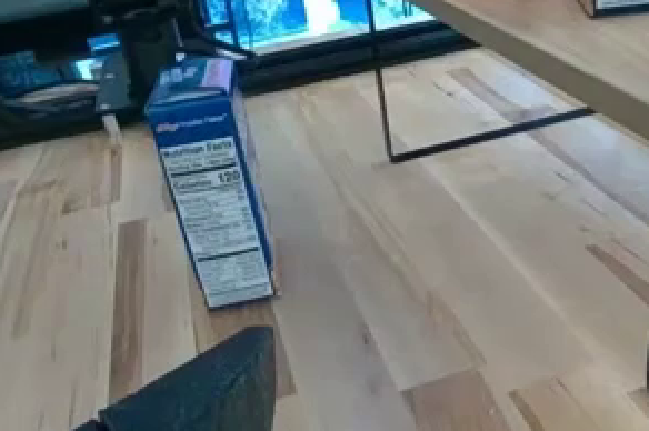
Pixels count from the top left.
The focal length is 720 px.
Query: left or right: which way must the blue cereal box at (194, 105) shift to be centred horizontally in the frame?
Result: Right.
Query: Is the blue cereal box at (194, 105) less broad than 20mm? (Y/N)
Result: N.
